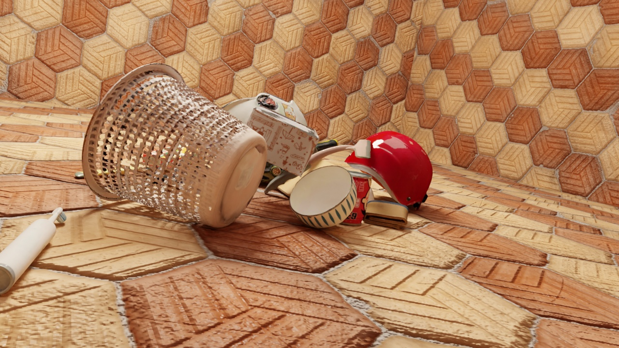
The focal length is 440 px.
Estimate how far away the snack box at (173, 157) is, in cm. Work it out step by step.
Opposite edges: (140, 160), (205, 154)
Actual span ≈ 14.9 cm
Apparent span = sqrt((205 - 140)^2 + (160 - 154)^2) = 65 px
Depth = focal length * actual span / apparent span = 440 * 14.9 / 65 = 100.9 cm
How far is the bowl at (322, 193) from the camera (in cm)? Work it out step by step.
Opposite edges: (289, 196), (356, 196)
Actual span ≈ 11.6 cm
Apparent span = 356 - 289 = 67 px
Depth = focal length * actual span / apparent span = 440 * 11.6 / 67 = 76.2 cm
